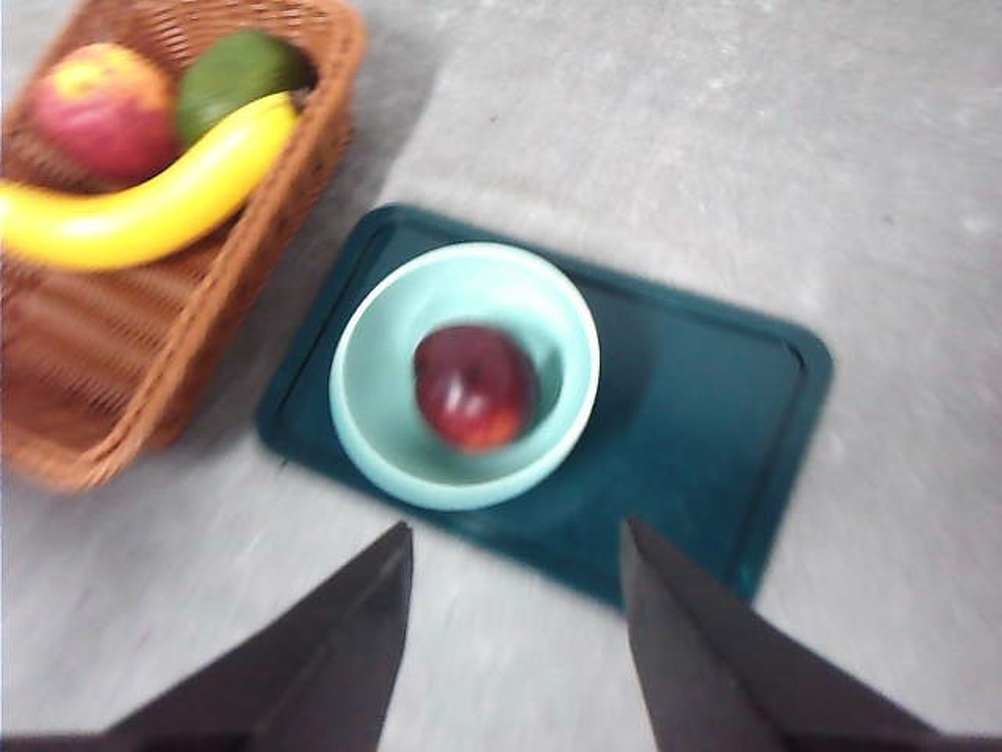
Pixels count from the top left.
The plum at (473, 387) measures 5.5 cm across.
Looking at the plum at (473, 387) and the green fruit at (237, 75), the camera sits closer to the plum.
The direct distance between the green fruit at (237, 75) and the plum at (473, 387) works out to 22.1 cm.
